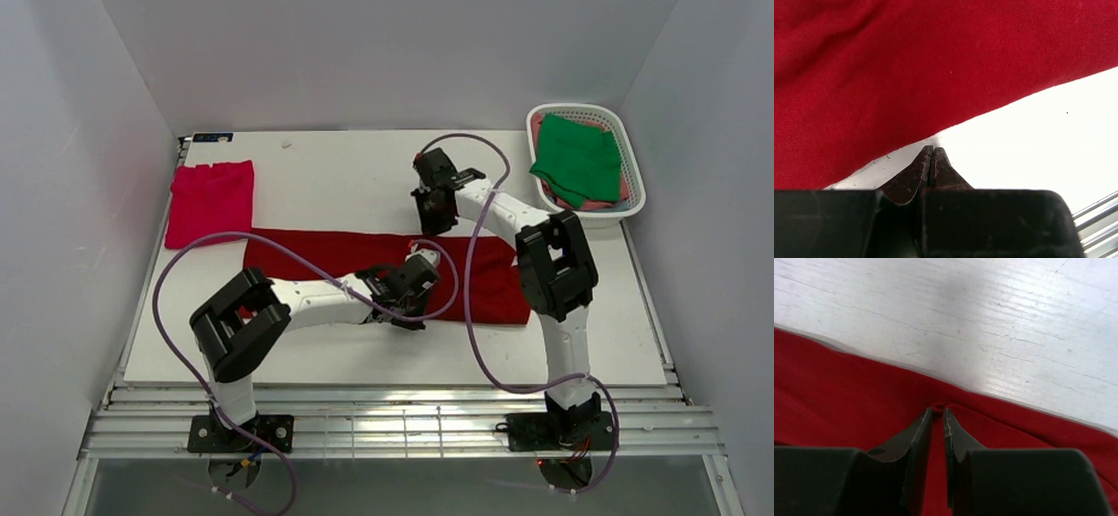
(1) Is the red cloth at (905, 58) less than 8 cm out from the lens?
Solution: Nope
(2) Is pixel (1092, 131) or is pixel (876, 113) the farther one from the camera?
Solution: Pixel (1092, 131)
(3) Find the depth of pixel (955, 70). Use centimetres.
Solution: Roughly 13.9 cm
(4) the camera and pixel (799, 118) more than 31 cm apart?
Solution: Nope
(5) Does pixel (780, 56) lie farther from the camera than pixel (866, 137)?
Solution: Nope
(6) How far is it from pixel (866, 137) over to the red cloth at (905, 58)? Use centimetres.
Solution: Roughly 5.1 cm
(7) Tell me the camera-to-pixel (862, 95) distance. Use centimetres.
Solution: Roughly 13.0 cm
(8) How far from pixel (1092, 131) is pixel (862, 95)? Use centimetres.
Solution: Roughly 17.3 cm
